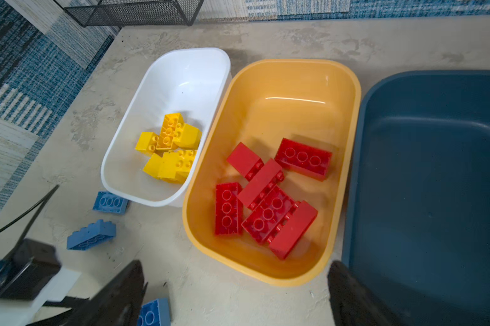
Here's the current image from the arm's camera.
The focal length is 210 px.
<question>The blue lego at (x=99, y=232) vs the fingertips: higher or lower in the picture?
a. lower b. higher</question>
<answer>b</answer>
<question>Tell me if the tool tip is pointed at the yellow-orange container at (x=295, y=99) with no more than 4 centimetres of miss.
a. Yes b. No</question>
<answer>b</answer>
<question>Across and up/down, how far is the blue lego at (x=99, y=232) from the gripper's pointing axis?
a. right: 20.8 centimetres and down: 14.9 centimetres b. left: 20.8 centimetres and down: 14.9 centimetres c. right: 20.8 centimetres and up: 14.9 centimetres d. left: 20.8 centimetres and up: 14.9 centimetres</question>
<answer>b</answer>
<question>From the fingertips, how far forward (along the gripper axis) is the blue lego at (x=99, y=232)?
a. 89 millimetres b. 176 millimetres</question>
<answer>b</answer>
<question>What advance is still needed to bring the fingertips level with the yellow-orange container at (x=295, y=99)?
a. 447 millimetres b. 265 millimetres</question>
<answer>b</answer>
